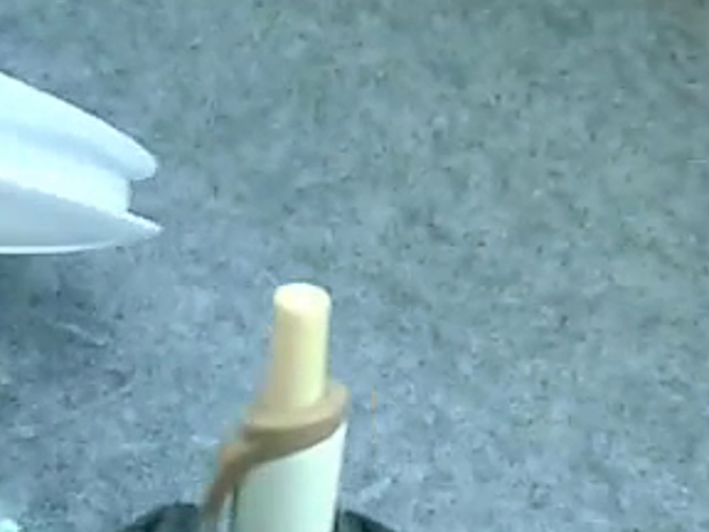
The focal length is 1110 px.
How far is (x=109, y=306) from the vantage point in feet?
0.91

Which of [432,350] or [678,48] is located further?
[678,48]

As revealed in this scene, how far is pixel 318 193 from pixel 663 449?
0.11 meters

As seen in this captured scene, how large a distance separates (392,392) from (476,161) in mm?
69

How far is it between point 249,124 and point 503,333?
0.09 m

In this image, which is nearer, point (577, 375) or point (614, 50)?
point (577, 375)

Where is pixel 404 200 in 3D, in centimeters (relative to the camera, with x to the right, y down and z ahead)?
(1.3, -1.7, 29.5)

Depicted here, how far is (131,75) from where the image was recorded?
302 mm

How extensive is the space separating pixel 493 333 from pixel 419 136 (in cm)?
5.8

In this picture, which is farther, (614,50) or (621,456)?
(614,50)

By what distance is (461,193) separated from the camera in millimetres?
297

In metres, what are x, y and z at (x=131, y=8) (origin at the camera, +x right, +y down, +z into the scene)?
(-0.062, -0.071, 0.309)

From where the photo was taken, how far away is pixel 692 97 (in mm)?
315

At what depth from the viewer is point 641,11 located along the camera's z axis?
0.32m

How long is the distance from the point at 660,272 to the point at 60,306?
0.15 m

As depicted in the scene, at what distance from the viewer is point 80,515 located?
0.26 meters

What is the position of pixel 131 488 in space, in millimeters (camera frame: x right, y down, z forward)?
(-53, 53, 260)

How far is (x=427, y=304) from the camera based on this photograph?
28.5 cm

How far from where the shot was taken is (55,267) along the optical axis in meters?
0.28

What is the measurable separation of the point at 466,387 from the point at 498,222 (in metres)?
0.05

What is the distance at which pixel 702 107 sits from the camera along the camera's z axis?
12.35 inches
